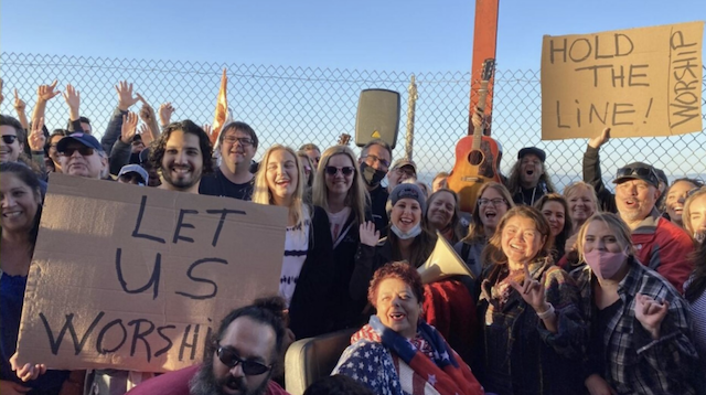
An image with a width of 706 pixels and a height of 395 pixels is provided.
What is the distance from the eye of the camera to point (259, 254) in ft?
7.79

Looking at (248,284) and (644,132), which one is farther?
(644,132)

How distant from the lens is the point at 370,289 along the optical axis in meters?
2.69

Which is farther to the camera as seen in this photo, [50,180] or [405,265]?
[405,265]

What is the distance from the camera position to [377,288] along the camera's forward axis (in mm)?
2633

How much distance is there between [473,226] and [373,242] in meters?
0.99

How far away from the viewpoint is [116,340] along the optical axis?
87.6 inches

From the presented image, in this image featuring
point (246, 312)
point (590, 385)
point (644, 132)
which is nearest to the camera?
point (246, 312)

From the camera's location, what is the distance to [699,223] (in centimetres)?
297

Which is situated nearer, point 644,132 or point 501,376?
point 501,376

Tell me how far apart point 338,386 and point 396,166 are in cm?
335

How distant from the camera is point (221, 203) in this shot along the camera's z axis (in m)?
2.38

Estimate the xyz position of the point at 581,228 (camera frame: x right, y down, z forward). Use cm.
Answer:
(112, 15, 269)

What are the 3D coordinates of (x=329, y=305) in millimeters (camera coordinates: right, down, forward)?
(-130, 591, 3029)

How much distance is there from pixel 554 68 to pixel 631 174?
0.90m

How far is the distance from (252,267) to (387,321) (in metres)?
0.67

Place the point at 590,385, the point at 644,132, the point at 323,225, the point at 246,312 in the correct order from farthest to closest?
the point at 644,132
the point at 323,225
the point at 590,385
the point at 246,312

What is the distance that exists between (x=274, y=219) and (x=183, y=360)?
2.27 feet

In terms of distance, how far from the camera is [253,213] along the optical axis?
241 centimetres

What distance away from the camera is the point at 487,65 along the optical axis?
431cm

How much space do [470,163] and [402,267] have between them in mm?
2577

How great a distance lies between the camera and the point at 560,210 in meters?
3.34

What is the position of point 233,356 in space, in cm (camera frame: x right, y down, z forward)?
(-41, 54, 188)
